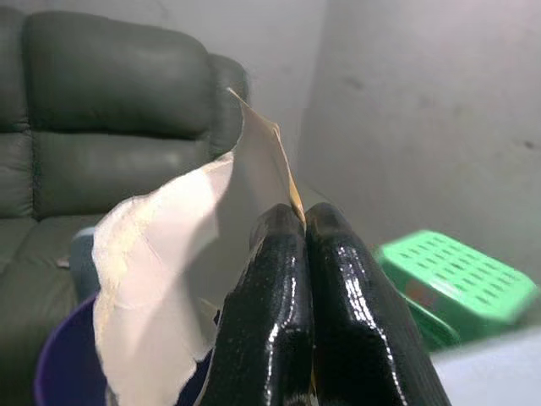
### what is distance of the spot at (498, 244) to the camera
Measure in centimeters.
84.3 centimeters

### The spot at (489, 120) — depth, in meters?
0.851 meters

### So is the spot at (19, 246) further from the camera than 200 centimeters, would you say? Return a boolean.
false

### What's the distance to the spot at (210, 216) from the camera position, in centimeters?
14.6 centimeters

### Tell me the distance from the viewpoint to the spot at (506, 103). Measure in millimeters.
821 millimeters

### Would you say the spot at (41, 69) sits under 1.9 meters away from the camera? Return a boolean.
true

